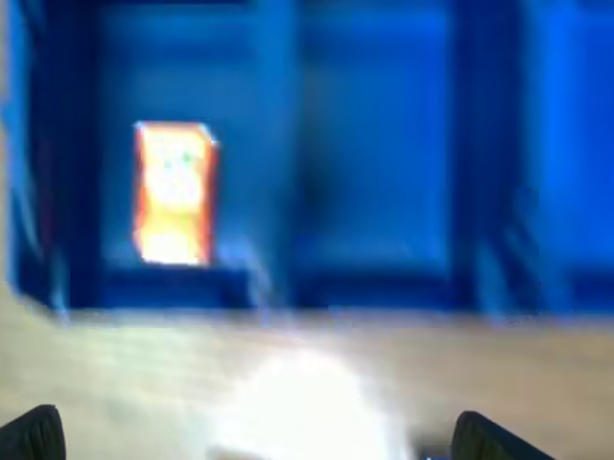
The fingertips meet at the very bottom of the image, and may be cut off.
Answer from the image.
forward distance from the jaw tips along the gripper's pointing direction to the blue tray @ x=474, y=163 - 16cm
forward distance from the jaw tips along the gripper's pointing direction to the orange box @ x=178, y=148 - 16cm
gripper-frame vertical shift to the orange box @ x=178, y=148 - up by 2cm
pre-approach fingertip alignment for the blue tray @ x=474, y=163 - right by 10cm, up by 2cm
